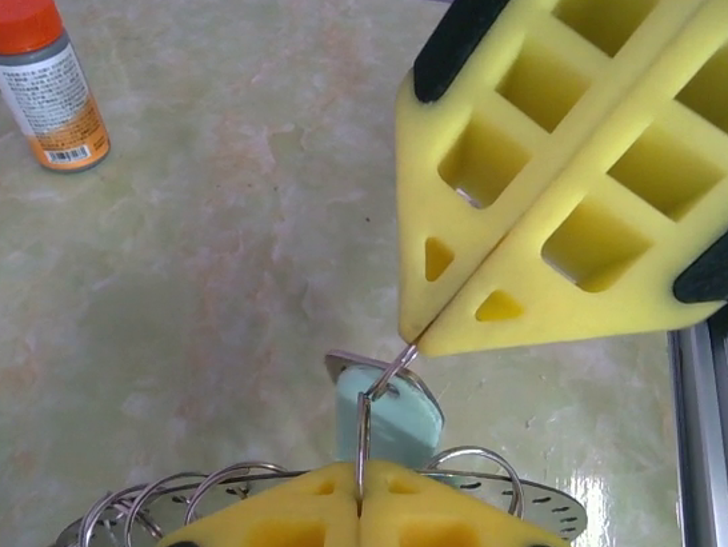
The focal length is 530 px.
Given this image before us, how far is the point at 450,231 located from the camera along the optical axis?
0.243 ft

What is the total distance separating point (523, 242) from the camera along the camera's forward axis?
0.071 metres

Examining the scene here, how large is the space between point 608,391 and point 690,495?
0.203 feet

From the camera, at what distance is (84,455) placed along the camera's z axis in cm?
25.1

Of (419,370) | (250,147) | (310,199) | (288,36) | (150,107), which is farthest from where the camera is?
(288,36)

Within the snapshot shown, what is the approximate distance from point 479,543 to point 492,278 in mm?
35

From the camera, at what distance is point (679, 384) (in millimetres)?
301

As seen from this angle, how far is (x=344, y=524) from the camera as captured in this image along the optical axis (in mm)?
67

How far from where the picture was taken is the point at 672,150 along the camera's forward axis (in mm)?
65

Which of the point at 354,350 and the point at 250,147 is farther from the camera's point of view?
the point at 250,147

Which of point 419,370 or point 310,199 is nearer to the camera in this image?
point 419,370

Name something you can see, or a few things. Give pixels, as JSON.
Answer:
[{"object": "pale teal key", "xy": [392, 423]}]

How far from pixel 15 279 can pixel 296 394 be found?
0.192 m

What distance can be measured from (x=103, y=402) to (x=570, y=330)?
264 millimetres

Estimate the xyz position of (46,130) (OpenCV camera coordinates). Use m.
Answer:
(-0.212, -0.095, 0.345)

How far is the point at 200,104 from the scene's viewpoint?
1.438 ft

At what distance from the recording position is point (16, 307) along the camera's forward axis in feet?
0.992

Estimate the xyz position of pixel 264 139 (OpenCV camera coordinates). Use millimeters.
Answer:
(-78, -105, 414)
